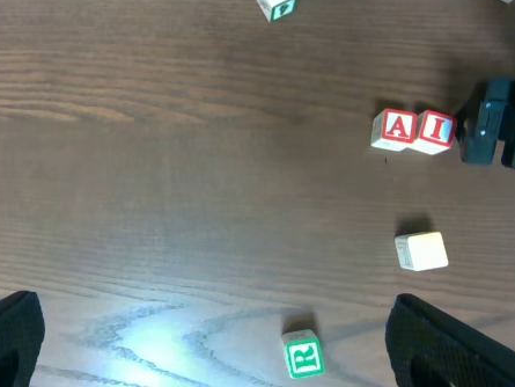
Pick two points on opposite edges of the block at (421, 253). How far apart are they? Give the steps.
Actual span ≈ 3.2 cm
Edges: (418, 233), (424, 269)
Apparent span = √((424 − 418)² + (269 − 233)²) = 36 px
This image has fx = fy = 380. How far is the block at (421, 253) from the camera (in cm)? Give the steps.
Distance from the camera = focal length × actual span ÷ apparent span = 380 × 3.2 ÷ 36 = 33.8 cm
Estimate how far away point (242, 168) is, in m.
0.38
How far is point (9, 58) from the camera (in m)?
0.41
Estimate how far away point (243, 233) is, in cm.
36.9
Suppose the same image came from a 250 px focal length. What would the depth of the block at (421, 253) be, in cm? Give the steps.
Distance from the camera = focal length × actual span ÷ apparent span = 250 × 3.2 ÷ 36 = 22.2 cm
